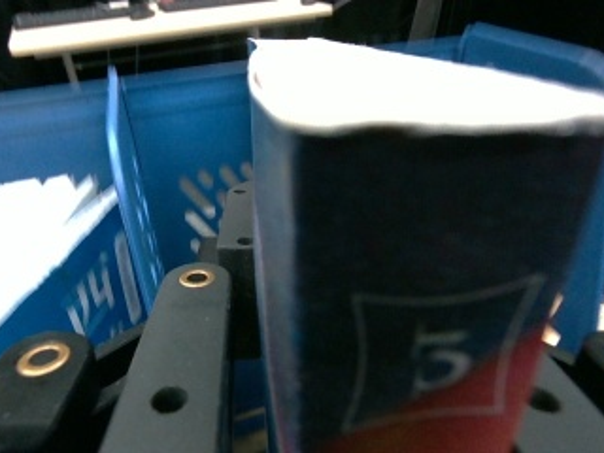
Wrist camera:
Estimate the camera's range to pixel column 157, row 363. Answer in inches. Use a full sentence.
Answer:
The z-distance from the camera to pixel column 157, row 363 is 2.3 inches.
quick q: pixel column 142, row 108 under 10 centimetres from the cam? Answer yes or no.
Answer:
no
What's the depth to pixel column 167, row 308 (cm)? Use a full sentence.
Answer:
The distance from the camera to pixel column 167, row 308 is 7.1 centimetres.
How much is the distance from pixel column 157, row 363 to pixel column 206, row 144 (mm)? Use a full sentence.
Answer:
The real-world distance between pixel column 157, row 363 and pixel column 206, row 144 is approximately 147 millimetres.
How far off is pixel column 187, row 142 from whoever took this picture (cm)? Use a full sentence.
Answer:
Pixel column 187, row 142 lies at roughly 18.6 centimetres from the camera.
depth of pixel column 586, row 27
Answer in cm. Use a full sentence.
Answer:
From the viewpoint of this photo, pixel column 586, row 27 is 97.1 centimetres away.
